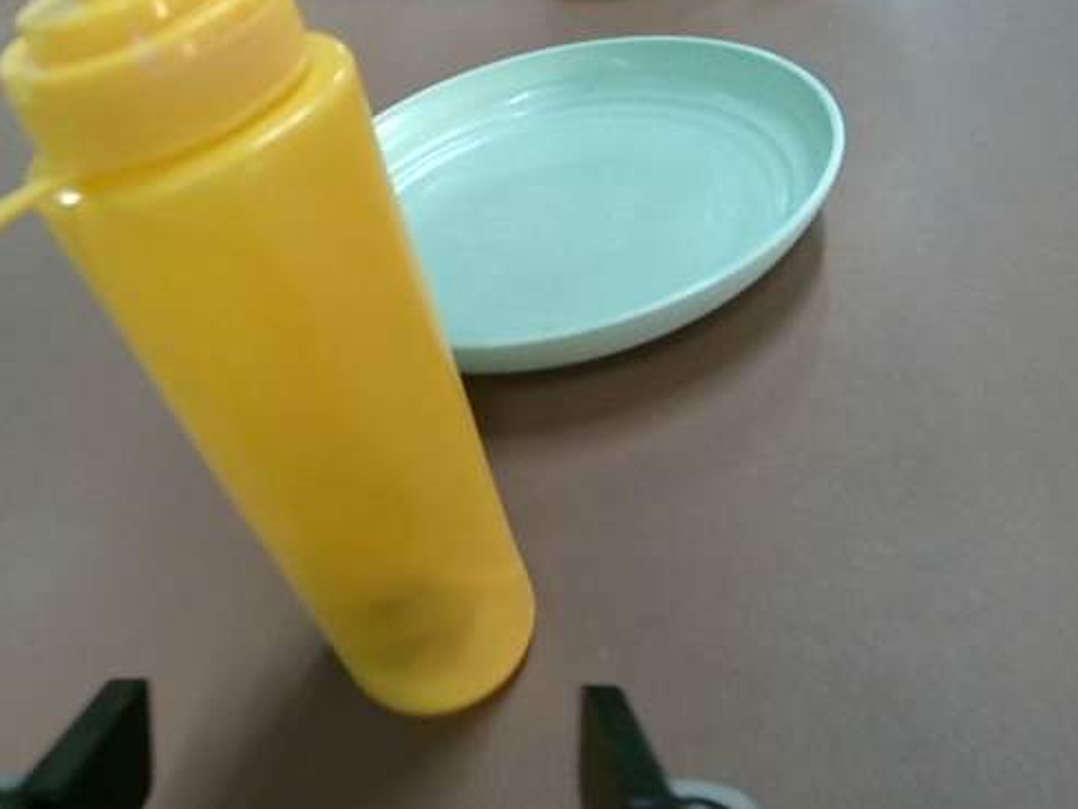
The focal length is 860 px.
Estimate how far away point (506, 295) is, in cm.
28.4
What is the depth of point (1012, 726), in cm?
15.6
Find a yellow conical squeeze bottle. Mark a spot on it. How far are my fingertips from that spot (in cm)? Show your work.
Where the fingertips would meet: at (371, 713), depth ≈ 16.4 cm
Yellow conical squeeze bottle: at (228, 215), depth ≈ 10.3 cm
Ahead = object depth - fingertip depth = 10.3 - 16.4 = -6.1 cm
Right of the fingertips ≈ -1.3 cm
Down from the fingertips ≈ -8.2 cm
Straight-line distance = √(ahead² + right² + down²) = √((-6.1)² + (-1.3)² + (-8.2)²) = 10.3 cm
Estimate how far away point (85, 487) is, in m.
0.283
